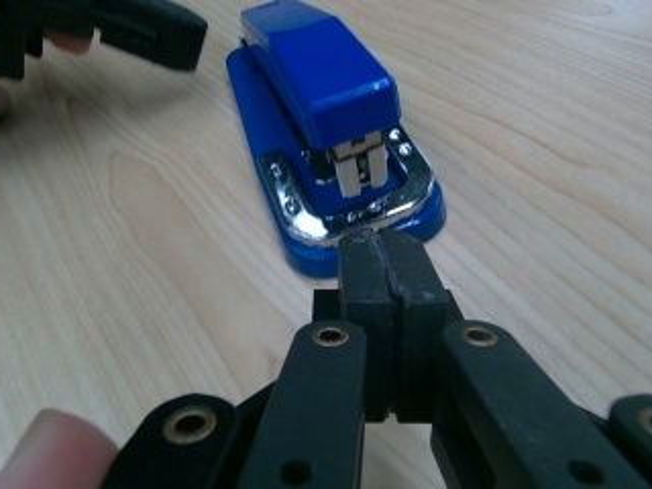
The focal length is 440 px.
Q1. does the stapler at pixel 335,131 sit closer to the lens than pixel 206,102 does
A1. Yes

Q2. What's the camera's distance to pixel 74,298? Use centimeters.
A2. Around 16.0 centimeters

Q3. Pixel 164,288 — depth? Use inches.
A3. Around 6.1 inches

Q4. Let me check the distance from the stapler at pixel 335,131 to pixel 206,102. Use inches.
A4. Around 4.5 inches

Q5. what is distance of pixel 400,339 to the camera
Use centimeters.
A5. Around 7.7 centimeters

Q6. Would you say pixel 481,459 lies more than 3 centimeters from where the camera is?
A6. Yes

